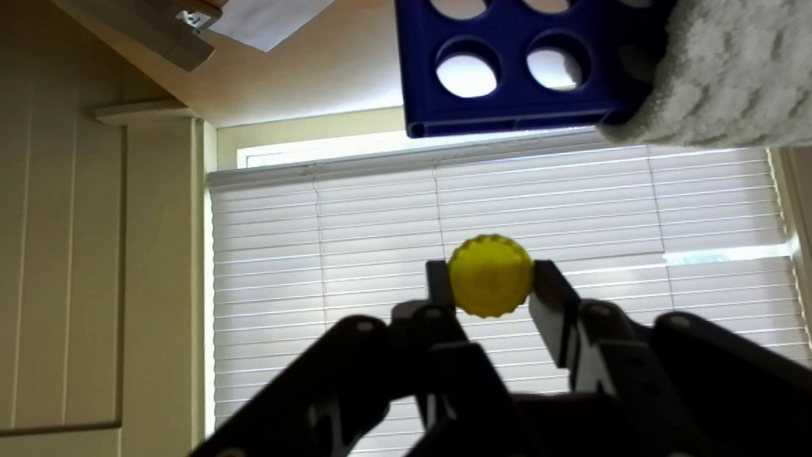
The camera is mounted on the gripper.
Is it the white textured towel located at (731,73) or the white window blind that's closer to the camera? The white textured towel is nearer the lens.
